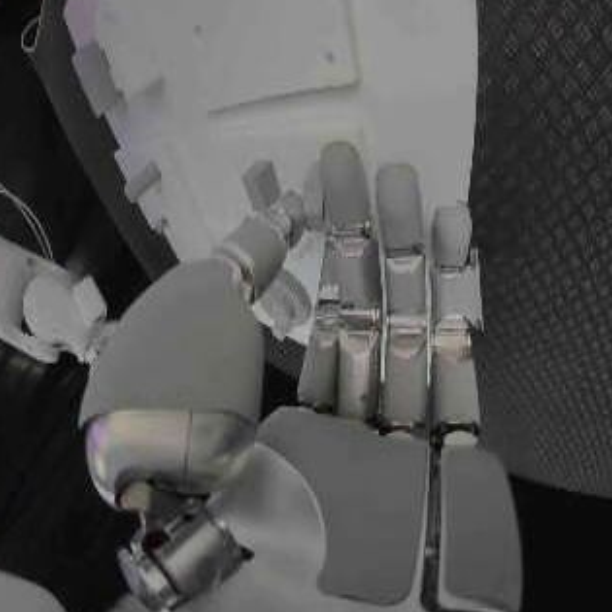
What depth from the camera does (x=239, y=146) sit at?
15.0cm

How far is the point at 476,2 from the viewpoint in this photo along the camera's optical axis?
5.6cm

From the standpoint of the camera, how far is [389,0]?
6.7 cm

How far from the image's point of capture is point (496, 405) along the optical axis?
194 mm

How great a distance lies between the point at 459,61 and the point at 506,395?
0.666ft

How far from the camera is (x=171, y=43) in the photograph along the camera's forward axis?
0.394ft

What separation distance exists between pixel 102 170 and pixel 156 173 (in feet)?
1.02

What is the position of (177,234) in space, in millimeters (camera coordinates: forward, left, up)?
(279, 151, 65)

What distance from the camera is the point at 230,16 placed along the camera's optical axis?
92 millimetres

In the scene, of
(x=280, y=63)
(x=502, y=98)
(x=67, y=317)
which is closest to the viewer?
(x=502, y=98)

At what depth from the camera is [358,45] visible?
8.5cm

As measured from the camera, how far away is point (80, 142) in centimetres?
35.5

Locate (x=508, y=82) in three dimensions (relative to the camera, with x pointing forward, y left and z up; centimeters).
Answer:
(6.8, -8.1, 6.5)

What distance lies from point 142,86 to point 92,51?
95mm

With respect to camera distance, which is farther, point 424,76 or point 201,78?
point 201,78

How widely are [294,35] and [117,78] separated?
0.18 meters

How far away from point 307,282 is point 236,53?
0.15 metres

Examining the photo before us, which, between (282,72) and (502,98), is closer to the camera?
(502,98)

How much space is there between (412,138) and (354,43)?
4.2 cm

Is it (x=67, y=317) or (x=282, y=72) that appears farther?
(x=67, y=317)

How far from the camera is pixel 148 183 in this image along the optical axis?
0.672 feet

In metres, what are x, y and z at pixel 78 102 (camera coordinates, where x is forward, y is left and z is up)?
(0.255, 0.354, 0.241)

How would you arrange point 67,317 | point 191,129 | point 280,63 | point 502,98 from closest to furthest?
point 502,98
point 280,63
point 191,129
point 67,317
